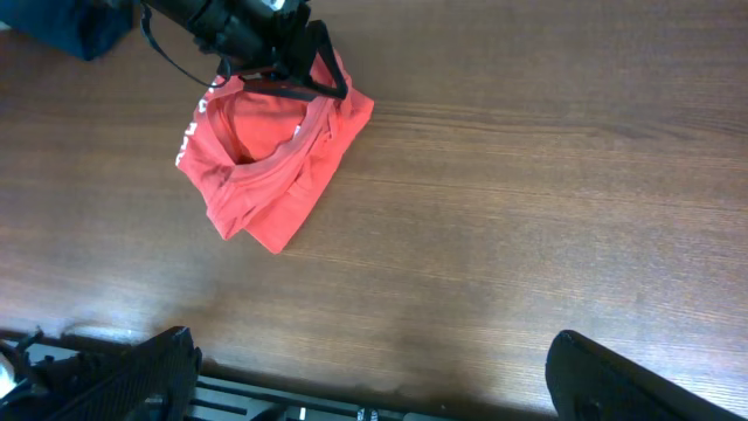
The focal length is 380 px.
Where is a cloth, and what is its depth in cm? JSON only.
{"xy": [265, 144], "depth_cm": 44.6}
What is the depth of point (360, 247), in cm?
45.8
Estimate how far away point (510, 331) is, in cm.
40.9
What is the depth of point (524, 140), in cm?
44.3
